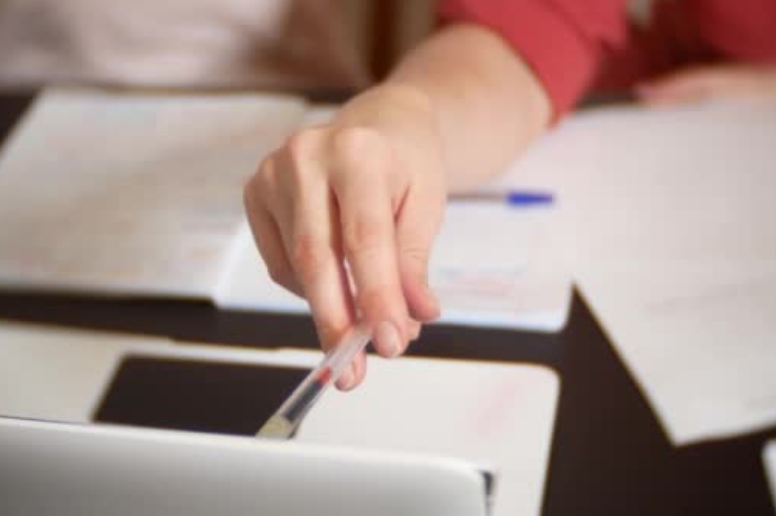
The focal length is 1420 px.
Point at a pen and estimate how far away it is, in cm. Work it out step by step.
Position in the image: (316, 383)
Edge pixels: (266, 437), (367, 326)
Size in pixels = √((367 - 266)² + (437 - 326)²) = 150 px
Actual size ≈ 5.9 cm
Depth = focal length × actual size / size in pixels = 1420 × 5.9 / 150 = 55.9 cm
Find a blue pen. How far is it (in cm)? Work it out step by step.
Position in the image: (507, 198)
Edge pixels: (450, 196), (554, 198)
Size in pixels = √((554 - 450)² + (198 - 196)²) = 104 px
Actual size ≈ 5.5 cm
Depth = focal length × actual size / size in pixels = 1420 × 5.5 / 104 = 75.1 cm
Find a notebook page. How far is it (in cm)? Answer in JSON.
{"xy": [113, 195], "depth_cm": 78.8}
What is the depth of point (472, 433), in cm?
62.8
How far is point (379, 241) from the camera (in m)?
0.590
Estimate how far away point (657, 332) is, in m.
0.672
